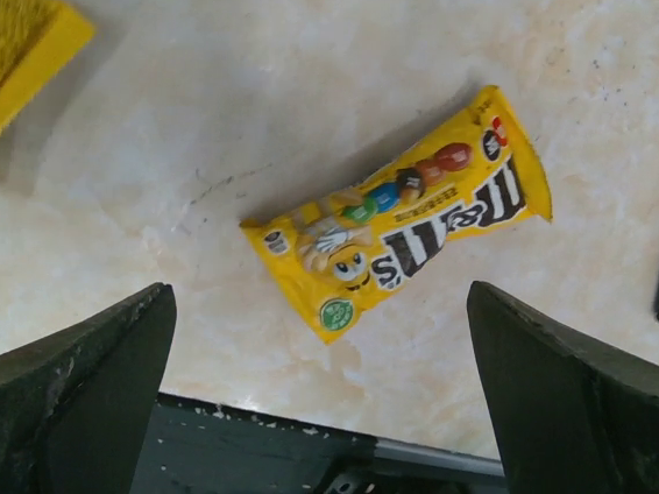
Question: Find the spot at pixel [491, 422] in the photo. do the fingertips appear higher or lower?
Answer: The fingertips are higher in the photo.

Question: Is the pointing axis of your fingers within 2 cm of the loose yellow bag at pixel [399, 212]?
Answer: no

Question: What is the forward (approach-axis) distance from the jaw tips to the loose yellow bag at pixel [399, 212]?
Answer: About 1.7 in, forward only.

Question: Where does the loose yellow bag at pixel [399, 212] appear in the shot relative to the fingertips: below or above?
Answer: In the shot, the loose yellow bag at pixel [399, 212] is above the fingertips.

